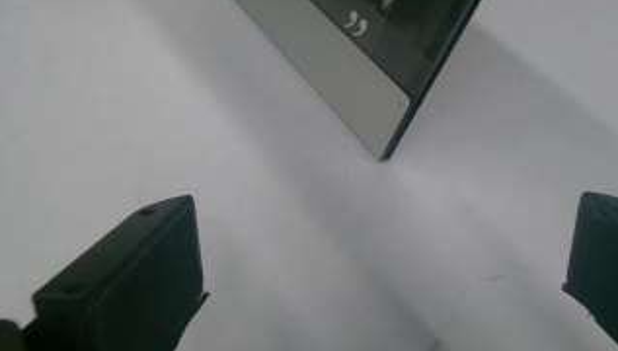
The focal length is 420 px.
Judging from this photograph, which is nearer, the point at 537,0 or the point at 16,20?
the point at 16,20

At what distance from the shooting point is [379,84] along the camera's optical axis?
0.143 meters

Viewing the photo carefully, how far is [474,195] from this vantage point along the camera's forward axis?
15.0 cm

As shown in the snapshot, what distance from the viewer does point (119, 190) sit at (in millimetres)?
142

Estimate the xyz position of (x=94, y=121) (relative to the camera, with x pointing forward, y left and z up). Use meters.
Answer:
(0.157, 0.075, 0.019)

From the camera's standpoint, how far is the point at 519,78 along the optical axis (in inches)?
7.50

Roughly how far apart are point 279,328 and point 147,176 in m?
0.067

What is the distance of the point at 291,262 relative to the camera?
0.131 metres

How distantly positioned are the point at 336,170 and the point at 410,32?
0.053 m

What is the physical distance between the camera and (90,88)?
166 mm

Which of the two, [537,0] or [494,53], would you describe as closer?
[494,53]

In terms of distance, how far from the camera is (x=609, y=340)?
12.3 cm

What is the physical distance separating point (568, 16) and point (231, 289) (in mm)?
231

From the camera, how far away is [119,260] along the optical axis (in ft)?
0.227

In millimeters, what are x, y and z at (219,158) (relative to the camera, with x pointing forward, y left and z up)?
(152, 31, 6)

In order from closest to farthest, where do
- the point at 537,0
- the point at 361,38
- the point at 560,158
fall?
1. the point at 361,38
2. the point at 560,158
3. the point at 537,0

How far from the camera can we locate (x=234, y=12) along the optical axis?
0.200m

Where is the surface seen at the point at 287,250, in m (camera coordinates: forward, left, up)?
(0.133, 0.006, -0.024)

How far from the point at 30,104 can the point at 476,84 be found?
177mm

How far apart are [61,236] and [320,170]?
8.2 cm

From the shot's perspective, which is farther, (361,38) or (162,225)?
(361,38)

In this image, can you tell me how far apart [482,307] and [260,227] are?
7.4 centimetres

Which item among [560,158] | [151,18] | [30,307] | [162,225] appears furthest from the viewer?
[151,18]
